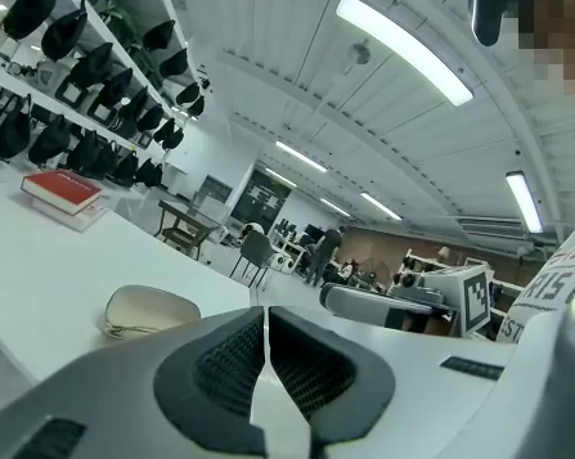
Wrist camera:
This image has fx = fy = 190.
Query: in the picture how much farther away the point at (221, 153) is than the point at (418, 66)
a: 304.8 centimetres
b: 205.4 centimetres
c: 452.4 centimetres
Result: a
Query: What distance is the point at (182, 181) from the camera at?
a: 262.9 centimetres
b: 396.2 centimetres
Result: b
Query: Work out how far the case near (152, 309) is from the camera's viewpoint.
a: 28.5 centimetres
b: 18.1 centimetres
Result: a
